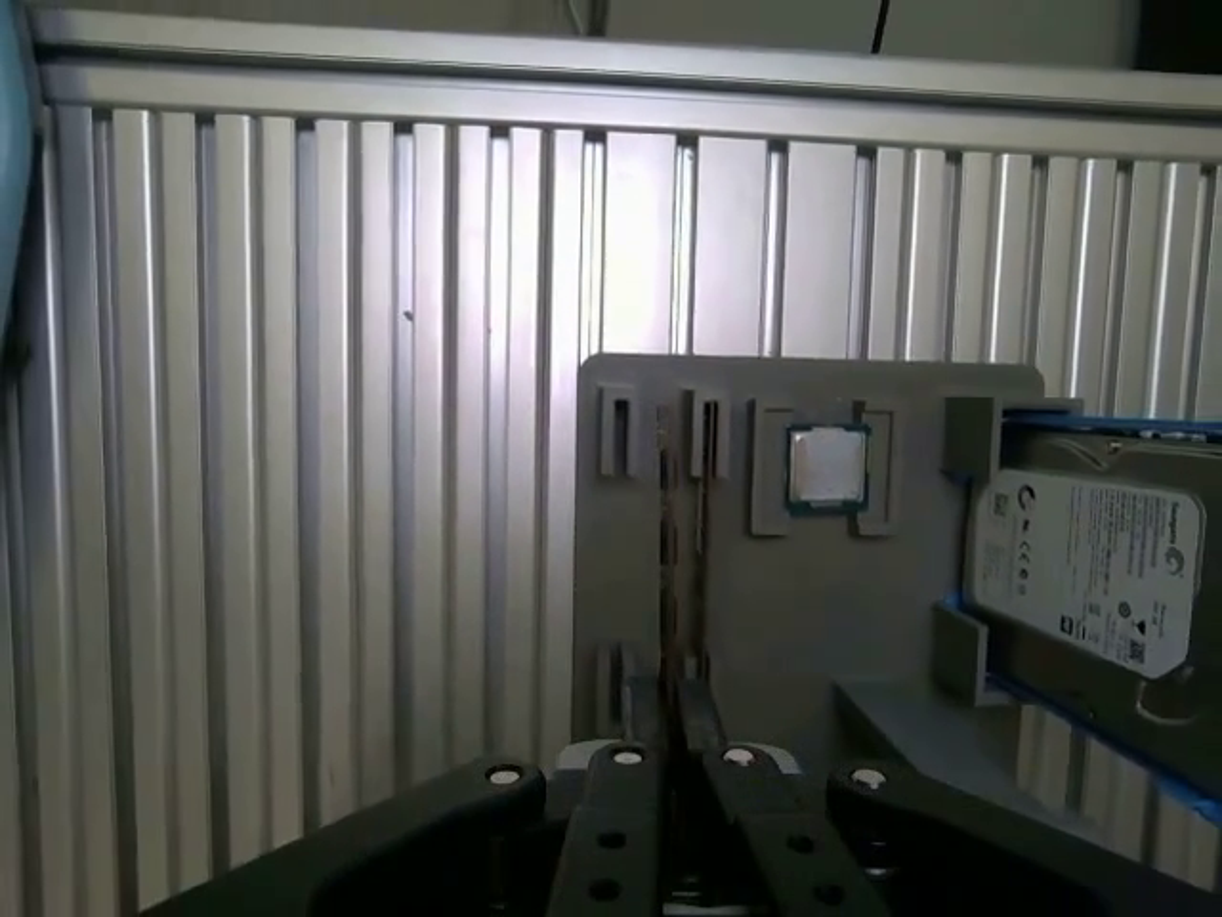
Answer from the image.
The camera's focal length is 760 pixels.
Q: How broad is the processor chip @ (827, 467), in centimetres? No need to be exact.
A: roughly 3 cm
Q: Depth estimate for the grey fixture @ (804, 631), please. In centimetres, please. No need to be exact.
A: 33 cm, roughly.
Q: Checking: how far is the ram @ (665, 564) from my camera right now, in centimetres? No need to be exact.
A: That's 32 cm.
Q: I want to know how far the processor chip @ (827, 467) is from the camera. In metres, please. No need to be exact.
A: The depth is 0.31 m.
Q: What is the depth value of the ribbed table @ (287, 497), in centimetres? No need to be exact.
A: I'd say 32 cm.
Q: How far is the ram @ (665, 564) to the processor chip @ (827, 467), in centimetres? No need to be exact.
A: Approximately 8 cm.
